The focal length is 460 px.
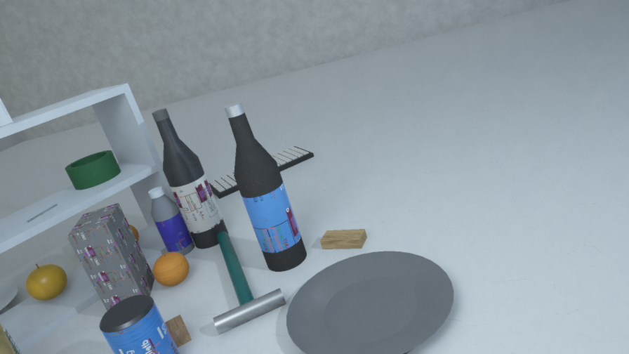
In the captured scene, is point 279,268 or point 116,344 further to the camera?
point 279,268

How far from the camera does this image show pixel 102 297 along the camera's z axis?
0.811 meters

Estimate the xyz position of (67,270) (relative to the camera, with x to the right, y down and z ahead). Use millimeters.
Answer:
(-585, 220, 1083)

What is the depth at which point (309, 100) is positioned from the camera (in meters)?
2.071

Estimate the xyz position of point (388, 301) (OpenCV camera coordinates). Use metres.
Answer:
(0.106, 0.178, 0.653)

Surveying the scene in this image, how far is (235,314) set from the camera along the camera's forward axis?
69.3 centimetres

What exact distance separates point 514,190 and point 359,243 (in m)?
0.308

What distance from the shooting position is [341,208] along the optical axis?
3.200 ft

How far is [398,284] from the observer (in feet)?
2.241

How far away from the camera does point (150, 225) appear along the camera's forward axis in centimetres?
114.9

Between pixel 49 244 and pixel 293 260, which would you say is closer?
pixel 293 260

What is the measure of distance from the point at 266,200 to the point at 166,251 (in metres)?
0.372

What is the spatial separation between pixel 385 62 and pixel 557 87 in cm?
120.7

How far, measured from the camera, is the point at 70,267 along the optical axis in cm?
108.8

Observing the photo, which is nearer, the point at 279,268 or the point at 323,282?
the point at 323,282

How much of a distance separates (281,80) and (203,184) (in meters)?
2.005

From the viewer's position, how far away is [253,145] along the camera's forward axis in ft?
2.464
